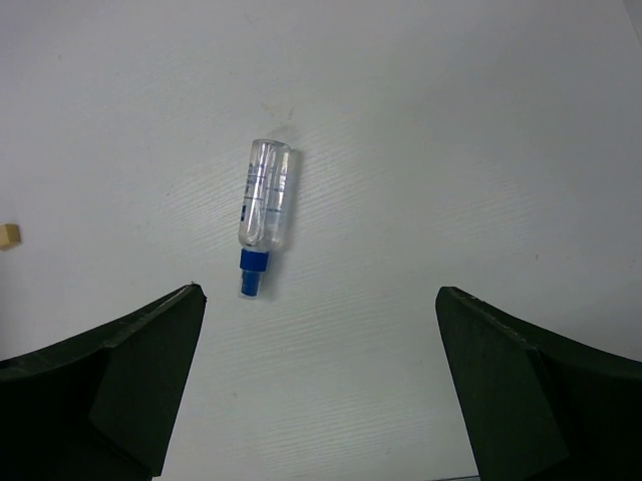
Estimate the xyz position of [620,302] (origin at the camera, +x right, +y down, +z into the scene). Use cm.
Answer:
(20.2, 4.2, 26.0)

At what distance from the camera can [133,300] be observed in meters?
0.387

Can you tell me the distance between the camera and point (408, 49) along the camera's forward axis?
307mm

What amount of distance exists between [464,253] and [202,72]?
0.283 m

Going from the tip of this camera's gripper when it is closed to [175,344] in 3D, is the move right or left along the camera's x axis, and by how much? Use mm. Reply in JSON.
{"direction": "left", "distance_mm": 44}

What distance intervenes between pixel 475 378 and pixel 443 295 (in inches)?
1.40

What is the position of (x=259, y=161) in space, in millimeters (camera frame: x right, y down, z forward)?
(-47, -62, 318)

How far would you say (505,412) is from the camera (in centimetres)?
9.2

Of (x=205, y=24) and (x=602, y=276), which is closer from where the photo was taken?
(x=602, y=276)

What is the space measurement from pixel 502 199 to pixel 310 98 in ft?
0.566

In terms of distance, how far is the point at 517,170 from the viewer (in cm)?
28.1

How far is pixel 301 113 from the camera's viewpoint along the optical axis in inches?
13.16

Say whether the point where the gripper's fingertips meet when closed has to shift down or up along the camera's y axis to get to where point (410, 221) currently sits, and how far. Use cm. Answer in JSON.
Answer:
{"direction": "up", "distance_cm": 3.4}

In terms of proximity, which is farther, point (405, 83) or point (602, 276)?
point (405, 83)

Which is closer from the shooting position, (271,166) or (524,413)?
(524,413)

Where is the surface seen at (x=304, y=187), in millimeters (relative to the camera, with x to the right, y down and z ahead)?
(-11, -43, 333)

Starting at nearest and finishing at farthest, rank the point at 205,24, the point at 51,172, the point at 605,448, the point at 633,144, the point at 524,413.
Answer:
the point at 605,448
the point at 524,413
the point at 633,144
the point at 205,24
the point at 51,172

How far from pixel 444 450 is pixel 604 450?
0.270 m

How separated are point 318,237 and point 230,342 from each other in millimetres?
125

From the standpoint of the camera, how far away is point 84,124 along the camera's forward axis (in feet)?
1.346

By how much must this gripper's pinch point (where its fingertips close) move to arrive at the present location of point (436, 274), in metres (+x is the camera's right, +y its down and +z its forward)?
(0.090, 0.006, 0.149)

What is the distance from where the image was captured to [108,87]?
0.401m

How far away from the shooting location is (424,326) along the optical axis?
11.82 inches

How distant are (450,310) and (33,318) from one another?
47.1 cm

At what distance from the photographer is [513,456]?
3.48 inches

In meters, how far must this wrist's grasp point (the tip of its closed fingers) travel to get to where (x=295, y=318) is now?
0.191

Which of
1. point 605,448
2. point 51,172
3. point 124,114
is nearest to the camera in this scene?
point 605,448
